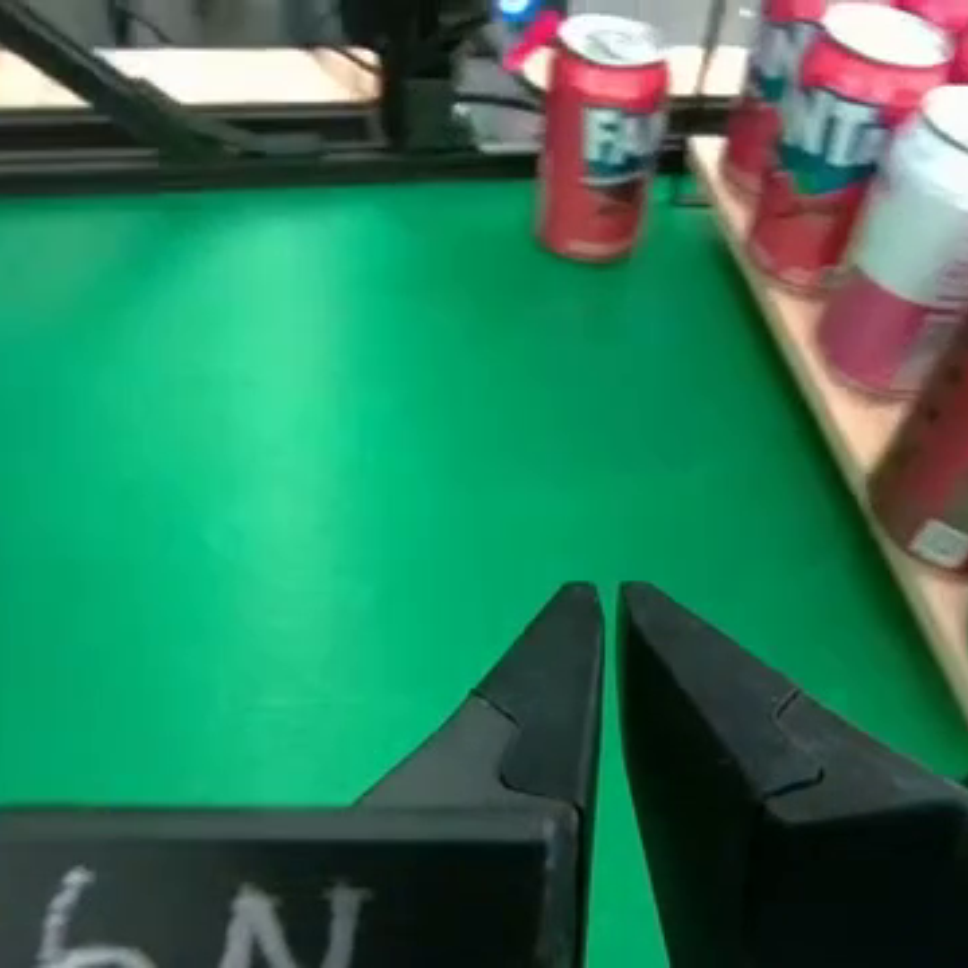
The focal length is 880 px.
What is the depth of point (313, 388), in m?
0.437
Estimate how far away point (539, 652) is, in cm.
8.4
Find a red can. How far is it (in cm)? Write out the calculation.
Pixel: (609, 90)
Endpoints: (547, 131), (657, 146)
Size in pixels = sqrt((657 - 547)**2 + (146 - 131)**2) = 111 px
Real size ~ 5.9 cm
Depth = focal length * real size / size in pixels = 880 * 5.9 / 111 = 46.8 cm
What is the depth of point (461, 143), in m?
0.558
